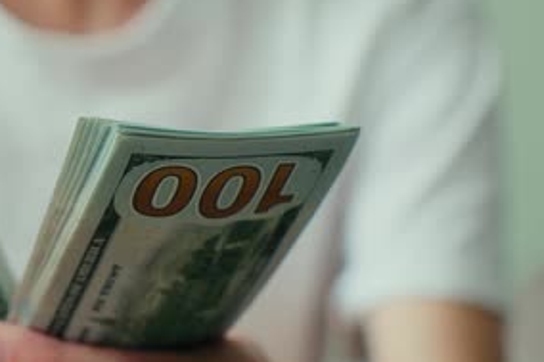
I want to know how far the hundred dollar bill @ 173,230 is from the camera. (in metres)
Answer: Depth: 0.501 metres.
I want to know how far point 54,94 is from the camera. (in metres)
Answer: Depth: 0.680 metres.
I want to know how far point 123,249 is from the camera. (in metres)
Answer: Depth: 0.505 metres.
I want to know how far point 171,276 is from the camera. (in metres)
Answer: Depth: 0.512 metres.
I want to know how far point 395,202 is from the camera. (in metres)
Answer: Depth: 0.681 metres.
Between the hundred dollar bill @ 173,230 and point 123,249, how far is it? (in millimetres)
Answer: About 15 millimetres apart.
